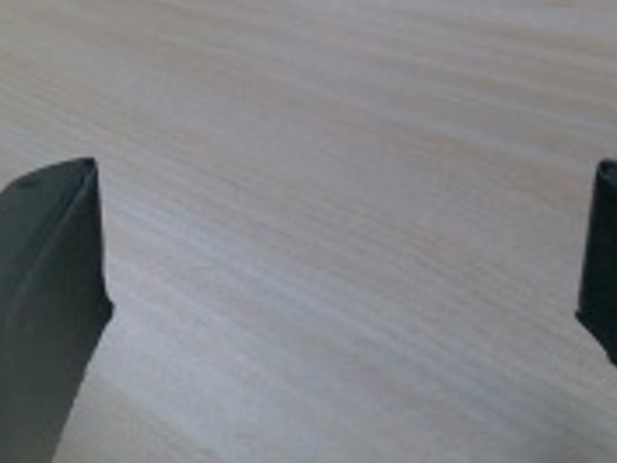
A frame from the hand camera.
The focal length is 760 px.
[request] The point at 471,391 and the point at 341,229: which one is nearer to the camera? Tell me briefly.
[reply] The point at 471,391 is nearer the lens.
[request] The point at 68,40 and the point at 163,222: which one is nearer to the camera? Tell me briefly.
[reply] The point at 163,222 is nearer the lens.
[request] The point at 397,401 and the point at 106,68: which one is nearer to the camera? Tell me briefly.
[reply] The point at 397,401 is nearer the lens.
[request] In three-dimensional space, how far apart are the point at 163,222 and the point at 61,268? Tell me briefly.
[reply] Around 8.3 cm, point to point.
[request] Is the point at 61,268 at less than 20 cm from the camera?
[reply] Yep.
